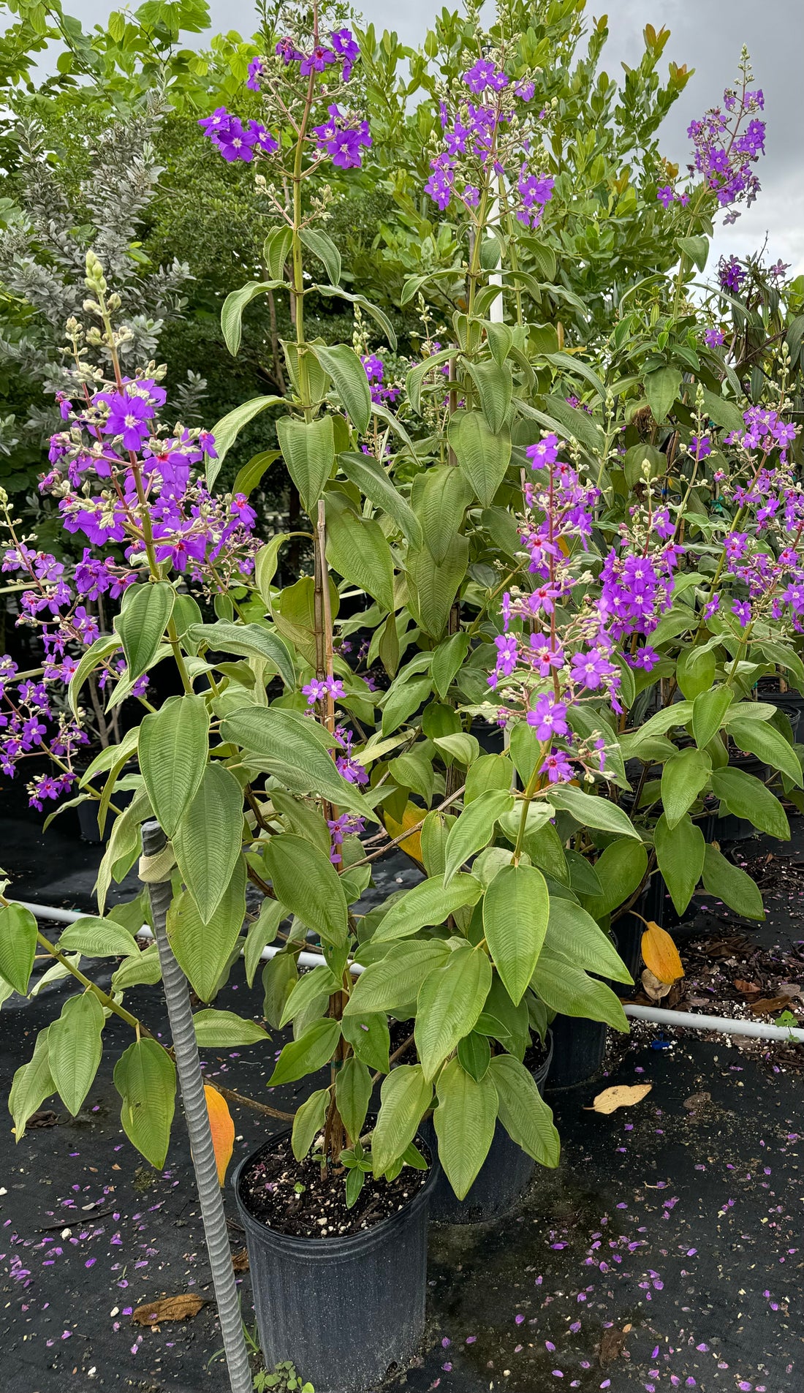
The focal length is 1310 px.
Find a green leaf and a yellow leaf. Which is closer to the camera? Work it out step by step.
Green leaf: pixel (210, 839), depth ≈ 163.0 cm
Yellow leaf: pixel (219, 1129), depth ≈ 205.5 cm
Depths: 163.0 < 205.5
Answer: green leaf
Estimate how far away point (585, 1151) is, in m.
2.620
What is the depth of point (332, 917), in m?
1.808
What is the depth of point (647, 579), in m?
2.270
